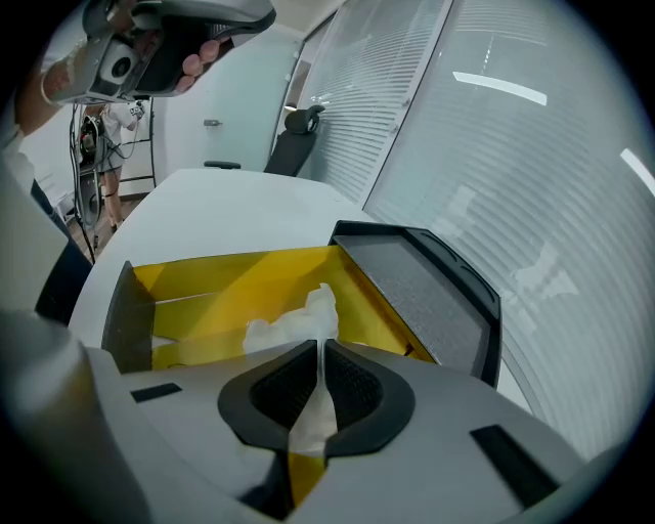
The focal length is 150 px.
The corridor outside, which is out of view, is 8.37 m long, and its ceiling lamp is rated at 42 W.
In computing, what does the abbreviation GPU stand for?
Graphics processing unit
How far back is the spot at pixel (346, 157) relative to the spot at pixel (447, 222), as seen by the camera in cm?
Around 25.8 centimetres, I think.
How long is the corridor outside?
8.37 m
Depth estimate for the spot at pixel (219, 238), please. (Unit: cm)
It's roughly 20.5 centimetres from the lens.
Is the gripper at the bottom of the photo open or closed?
The gripper is closed, with its jaws together.
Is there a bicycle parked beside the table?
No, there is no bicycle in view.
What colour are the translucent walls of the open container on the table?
Yellow
